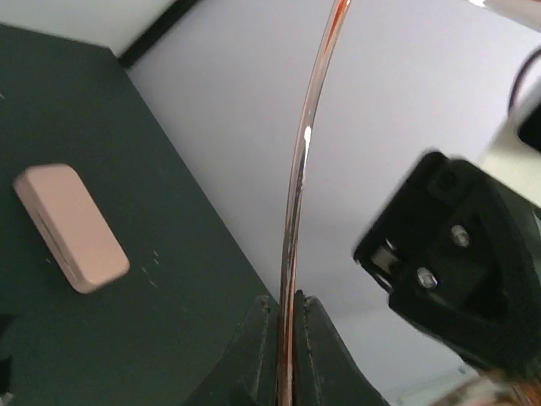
Input: How wide should I open the fingers to get around the pink case?
Output: 2.8 inches.
Input: If I'm looking through this camera, how far away is the pink case?
Output: 18.6 inches.
Input: In the real world, how long is the pink case?
Output: 6.6 inches.
